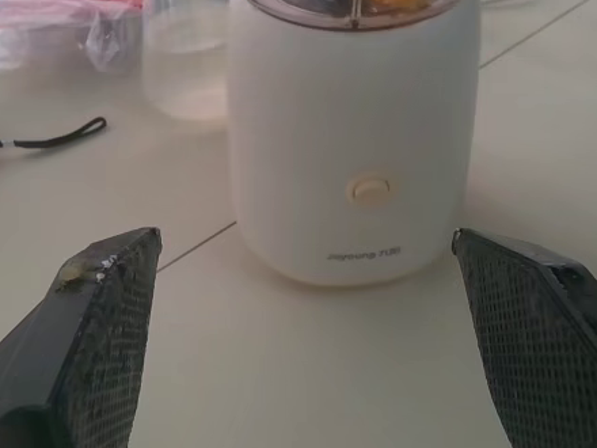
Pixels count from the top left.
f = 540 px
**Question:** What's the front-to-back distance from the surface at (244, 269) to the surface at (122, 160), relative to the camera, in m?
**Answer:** 0.072 m

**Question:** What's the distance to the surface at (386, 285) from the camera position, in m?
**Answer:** 0.302 m

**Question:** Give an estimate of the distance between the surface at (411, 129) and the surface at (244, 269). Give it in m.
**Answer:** 0.135 m

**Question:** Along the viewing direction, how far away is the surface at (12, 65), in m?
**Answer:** 0.442 m

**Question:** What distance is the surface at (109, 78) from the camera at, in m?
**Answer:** 0.459 m

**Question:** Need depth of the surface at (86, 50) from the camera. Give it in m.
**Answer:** 0.399 m

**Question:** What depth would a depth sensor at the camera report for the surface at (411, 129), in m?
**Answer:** 0.233 m

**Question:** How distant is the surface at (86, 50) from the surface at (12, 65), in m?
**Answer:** 0.095 m

